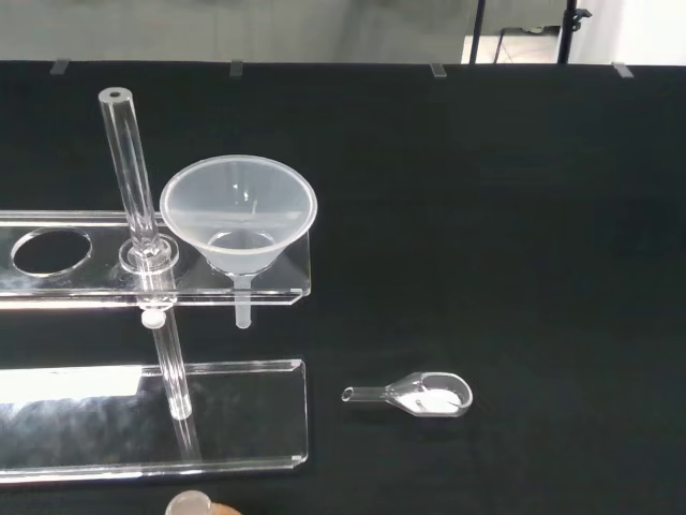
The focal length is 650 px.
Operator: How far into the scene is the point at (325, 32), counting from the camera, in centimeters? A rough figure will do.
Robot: 119 cm.
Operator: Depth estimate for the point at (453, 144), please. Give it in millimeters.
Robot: 826 mm.
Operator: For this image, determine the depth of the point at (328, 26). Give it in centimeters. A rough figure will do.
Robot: 118 cm.
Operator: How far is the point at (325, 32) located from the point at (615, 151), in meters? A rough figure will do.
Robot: 0.59 m.
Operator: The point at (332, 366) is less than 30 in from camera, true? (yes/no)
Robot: Yes.
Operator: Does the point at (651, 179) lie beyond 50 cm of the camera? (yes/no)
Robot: Yes.
